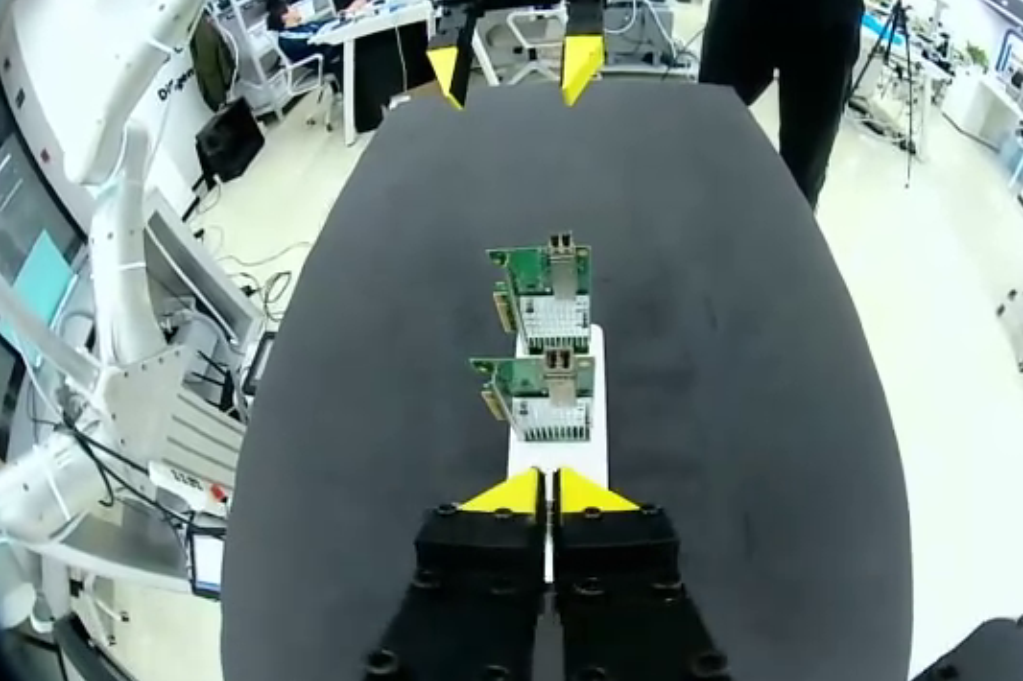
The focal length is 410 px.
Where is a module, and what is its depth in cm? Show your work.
Pixel: (536, 394)
Endpoints: (482, 395), (592, 395)
Size in pixels = 592 - 482 = 110 px
Actual size ≈ 6.6 cm
Distance from the camera = focal length · actual size / size in pixels = 410 · 6.6 / 110 = 24.6 cm
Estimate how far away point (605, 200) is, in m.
0.475
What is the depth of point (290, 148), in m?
2.237
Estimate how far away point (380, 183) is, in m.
0.541
